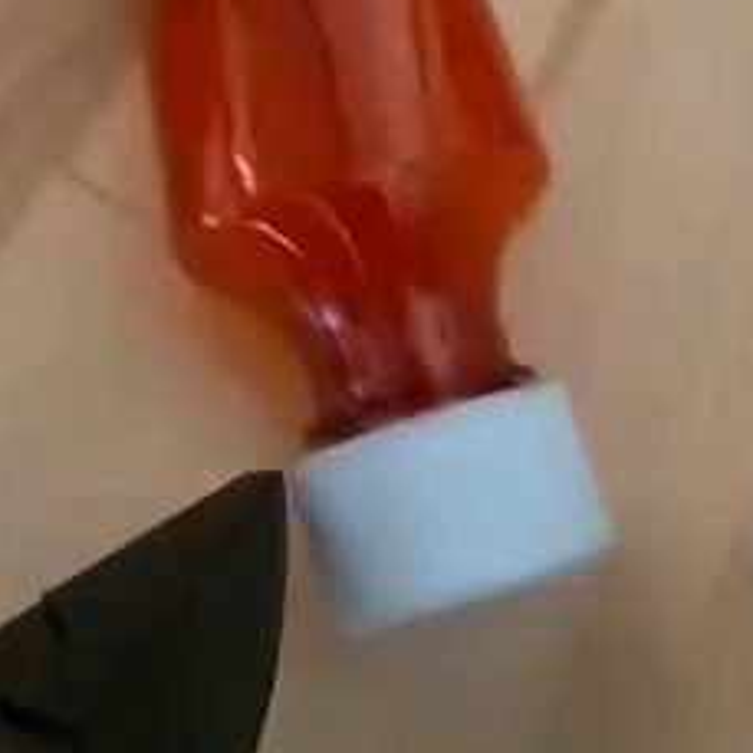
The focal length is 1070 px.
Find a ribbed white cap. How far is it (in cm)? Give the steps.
Location: (455, 508)
Edge pixels: (317, 551), (586, 464)
Span in the image = sqrt((586 - 317)^2 + (551 - 464)^2) = 283 px
Physical span: about 2.7 cm
Distance from the camera = focal length * physical span / span in the image = 1070 * 2.7 / 283 = 10.2 cm
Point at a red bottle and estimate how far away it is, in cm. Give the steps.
Location: (353, 149)
Edge pixels: (168, 194), (530, 126)
Span in the image = sqrt((530 - 168)^2 + (194 - 126)^2) = 368 px
Physical span: about 3.7 cm
Distance from the camera = focal length * physical span / span in the image = 1070 * 3.7 / 368 = 10.8 cm
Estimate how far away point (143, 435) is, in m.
0.119
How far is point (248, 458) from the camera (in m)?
0.121
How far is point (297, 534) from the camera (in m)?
0.119
